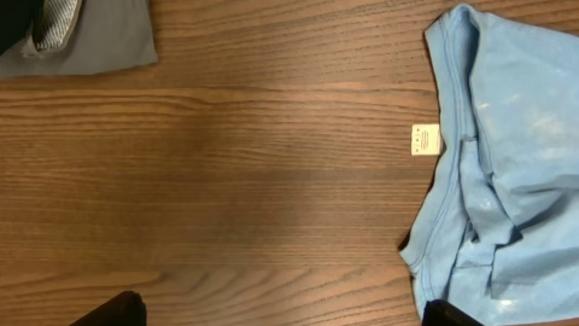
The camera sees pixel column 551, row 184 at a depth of 34.8 centimeters.
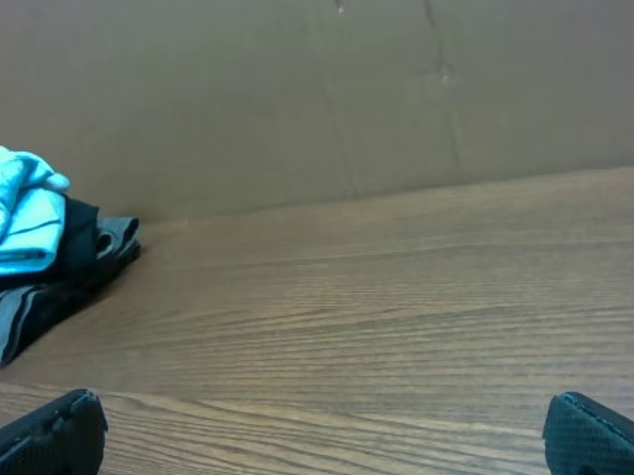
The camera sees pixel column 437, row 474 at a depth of 27.3 centimeters.
